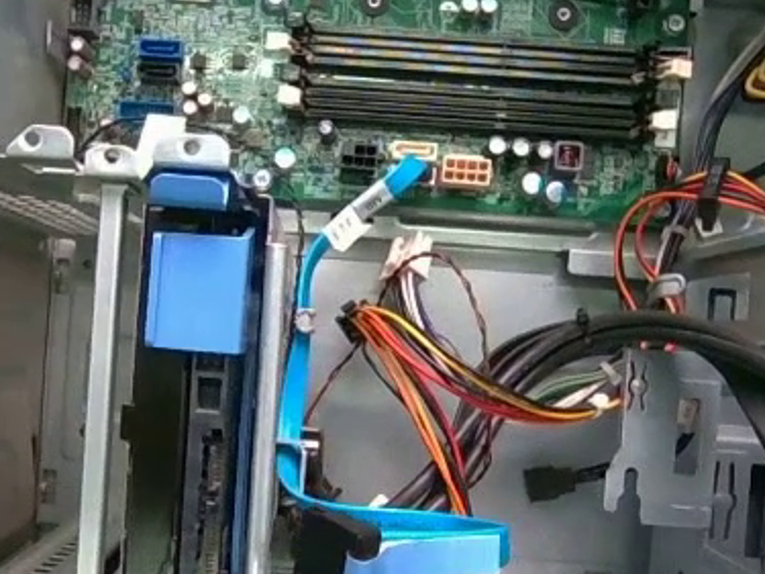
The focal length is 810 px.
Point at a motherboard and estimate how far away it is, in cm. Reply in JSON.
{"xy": [347, 9], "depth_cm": 32.4}
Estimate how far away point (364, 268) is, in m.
0.336
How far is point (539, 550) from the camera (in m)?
0.341
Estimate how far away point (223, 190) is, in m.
0.178
